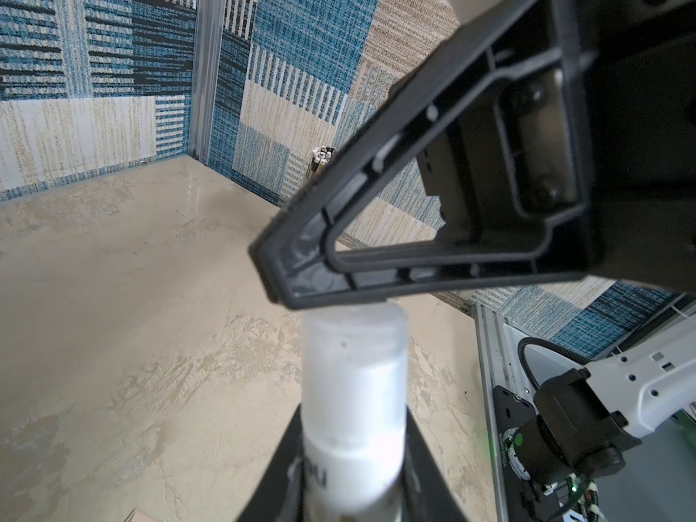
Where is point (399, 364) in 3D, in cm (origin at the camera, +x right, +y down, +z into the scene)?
(1.2, 2.2, 6.7)

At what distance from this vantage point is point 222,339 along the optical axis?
366 mm

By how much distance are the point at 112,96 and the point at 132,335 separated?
393 mm

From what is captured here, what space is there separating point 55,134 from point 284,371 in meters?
0.469

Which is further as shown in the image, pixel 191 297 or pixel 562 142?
pixel 191 297

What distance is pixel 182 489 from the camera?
0.255 meters

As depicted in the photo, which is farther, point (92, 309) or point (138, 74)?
point (138, 74)

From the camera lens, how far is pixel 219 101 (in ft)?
2.083

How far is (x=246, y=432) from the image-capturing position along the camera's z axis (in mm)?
303

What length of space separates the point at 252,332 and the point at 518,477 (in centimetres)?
37.8

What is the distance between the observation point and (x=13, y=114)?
1.251ft

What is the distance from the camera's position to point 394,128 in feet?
0.201

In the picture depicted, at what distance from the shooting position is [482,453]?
15.29 inches

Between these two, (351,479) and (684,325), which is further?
(684,325)

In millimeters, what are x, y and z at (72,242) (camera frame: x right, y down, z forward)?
(-354, -23, 383)

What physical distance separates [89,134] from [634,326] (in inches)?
41.51

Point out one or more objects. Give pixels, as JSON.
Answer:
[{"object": "white tube", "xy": [354, 383]}]

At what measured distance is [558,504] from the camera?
0.361 meters
